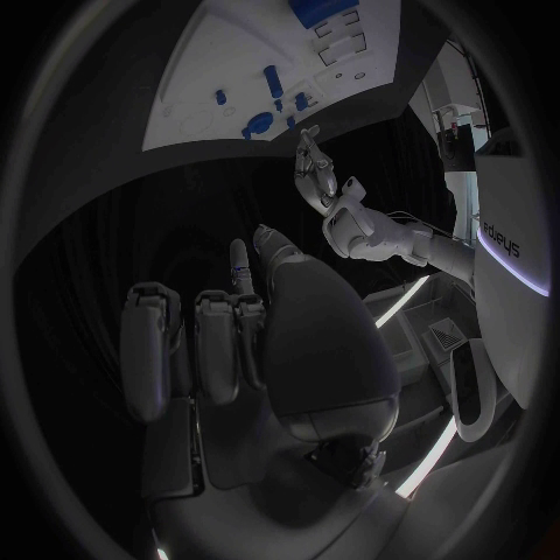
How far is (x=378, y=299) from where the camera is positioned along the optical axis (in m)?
2.700

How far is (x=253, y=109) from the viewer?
23.9cm

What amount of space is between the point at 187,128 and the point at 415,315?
129.38 inches

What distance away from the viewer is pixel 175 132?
0.189m

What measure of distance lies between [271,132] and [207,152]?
0.640 ft

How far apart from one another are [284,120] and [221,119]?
19.3cm

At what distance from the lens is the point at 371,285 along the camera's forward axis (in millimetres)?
1230

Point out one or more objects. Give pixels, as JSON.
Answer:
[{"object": "board", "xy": [233, 71]}]

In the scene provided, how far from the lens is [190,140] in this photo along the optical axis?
24.1 cm

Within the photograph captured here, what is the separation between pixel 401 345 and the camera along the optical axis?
72.74 inches

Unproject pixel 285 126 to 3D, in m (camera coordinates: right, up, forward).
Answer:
(0.027, 0.360, 0.378)

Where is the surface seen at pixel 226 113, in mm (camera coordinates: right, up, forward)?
(-90, 243, 217)

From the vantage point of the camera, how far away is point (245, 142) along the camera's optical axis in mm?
383

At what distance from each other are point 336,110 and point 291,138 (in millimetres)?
190

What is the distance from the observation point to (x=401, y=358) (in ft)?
5.649

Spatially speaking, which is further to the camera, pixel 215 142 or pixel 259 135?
pixel 259 135
